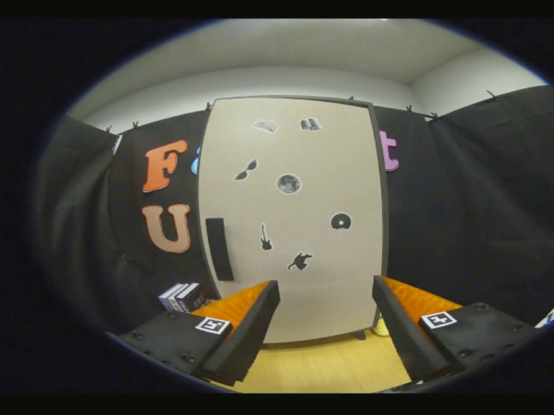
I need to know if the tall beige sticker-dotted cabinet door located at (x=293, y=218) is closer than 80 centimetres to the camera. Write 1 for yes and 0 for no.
1
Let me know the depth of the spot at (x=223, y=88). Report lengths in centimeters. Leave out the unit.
130.3
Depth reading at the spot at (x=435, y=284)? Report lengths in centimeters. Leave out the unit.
87.0
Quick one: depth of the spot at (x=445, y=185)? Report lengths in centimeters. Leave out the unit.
89.6
